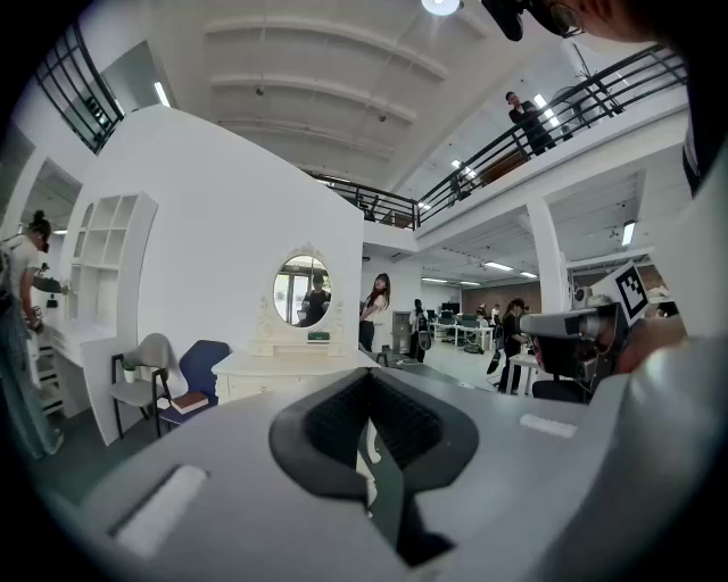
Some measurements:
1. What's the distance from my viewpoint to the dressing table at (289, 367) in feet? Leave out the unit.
2.9
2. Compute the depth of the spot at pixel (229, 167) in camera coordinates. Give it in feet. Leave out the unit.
3.6
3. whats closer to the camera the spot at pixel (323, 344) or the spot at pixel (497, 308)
spot at pixel (323, 344)
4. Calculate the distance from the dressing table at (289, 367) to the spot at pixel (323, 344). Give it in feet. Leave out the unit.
1.1
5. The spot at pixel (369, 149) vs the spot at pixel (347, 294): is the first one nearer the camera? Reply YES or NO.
NO.
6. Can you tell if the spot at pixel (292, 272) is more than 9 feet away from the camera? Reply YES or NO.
NO.
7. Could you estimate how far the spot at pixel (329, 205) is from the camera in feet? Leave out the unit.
4.7
